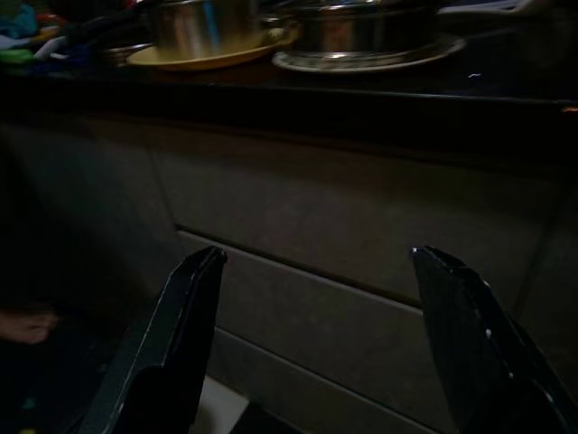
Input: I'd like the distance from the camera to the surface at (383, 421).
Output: 53.6 cm
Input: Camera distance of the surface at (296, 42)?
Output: 35.3 cm
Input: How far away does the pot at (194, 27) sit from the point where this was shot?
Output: 41.7 cm
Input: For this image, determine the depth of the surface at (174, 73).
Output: 43.6 cm
